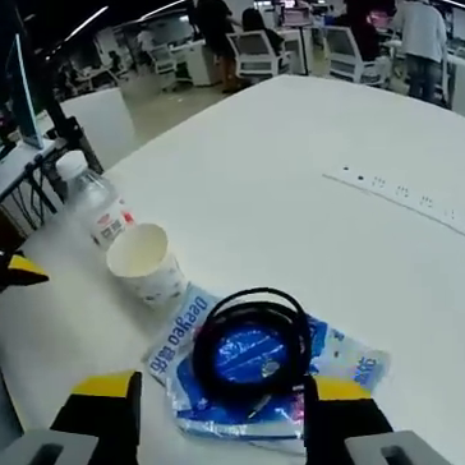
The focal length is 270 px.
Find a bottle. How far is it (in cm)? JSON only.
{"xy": [95, 198], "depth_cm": 25.4}
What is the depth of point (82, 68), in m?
3.842
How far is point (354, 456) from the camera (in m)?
0.046
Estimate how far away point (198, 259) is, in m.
0.339
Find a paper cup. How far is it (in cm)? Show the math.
Position in the image: (143, 262)
Endpoints: (126, 230), (164, 304)
Span in pixels = √((164 − 126)² + (304 − 230)²) = 83 px
Real span ≈ 9.0 cm
Distance = focal length × real span / span in pixels = 270 × 9.0 / 83 = 29.3 cm
